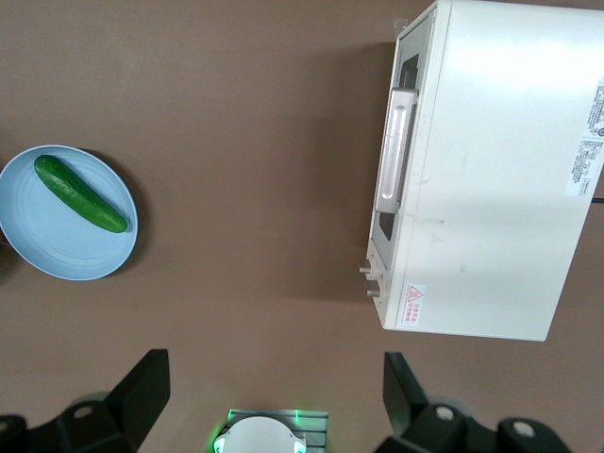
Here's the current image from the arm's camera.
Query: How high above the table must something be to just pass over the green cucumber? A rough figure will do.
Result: 45 mm
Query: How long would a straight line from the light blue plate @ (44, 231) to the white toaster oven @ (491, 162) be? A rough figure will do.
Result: 677 mm
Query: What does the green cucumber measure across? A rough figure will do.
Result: 42 mm
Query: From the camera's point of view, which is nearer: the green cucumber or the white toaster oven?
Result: The white toaster oven
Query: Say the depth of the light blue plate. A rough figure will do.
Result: 606 mm
